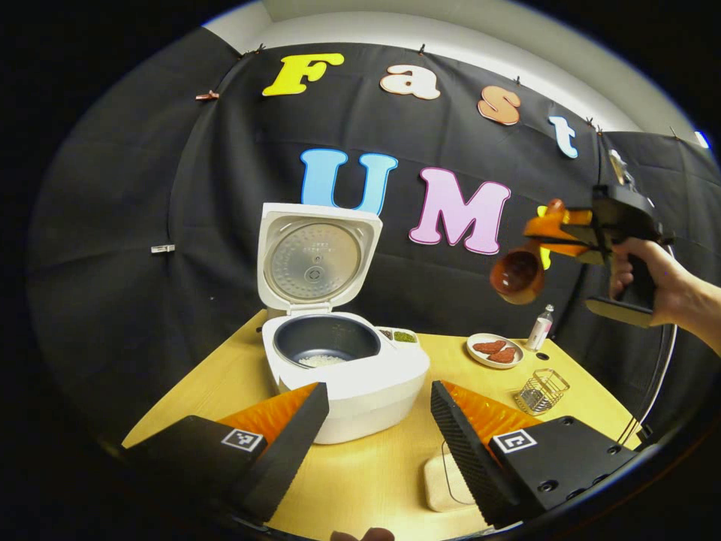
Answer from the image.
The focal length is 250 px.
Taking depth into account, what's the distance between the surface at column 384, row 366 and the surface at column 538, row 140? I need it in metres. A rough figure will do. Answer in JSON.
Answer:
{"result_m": 1.09}
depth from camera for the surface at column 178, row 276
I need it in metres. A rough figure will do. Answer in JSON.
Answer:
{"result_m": 0.73}
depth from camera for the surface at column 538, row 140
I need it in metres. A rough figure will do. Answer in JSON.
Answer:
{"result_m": 0.64}
